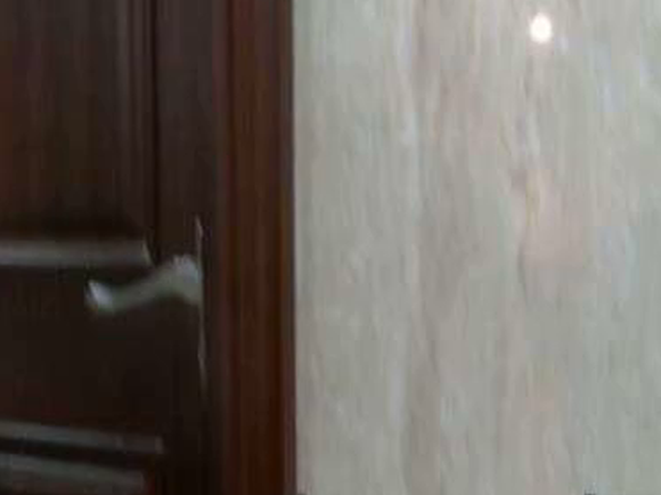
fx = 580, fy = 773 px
[request] Which is closest to the camera between the surface at (x=503, y=234) and the surface at (x=29, y=177)? Answer in JSON.
[reply] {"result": "surface at (x=503, y=234)"}
[request] Which is closest to the camera between the surface at (x=52, y=328) and the surface at (x=344, y=462)? Answer in JSON.
[reply] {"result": "surface at (x=344, y=462)"}
[request] Which is closest to the camera between the surface at (x=645, y=13) and the surface at (x=252, y=57)? Answer in JSON.
[reply] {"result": "surface at (x=645, y=13)"}
[request] Looking at this photo, what's the depth of the surface at (x=636, y=239)? Answer in centimetres. Answer in JSON.
[reply] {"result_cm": 32.1}
[request] Taking depth into account, what's the distance between the surface at (x=252, y=57) and the surface at (x=503, y=234)? Answer in centimetres. Answer in JSON.
[reply] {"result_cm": 18.3}
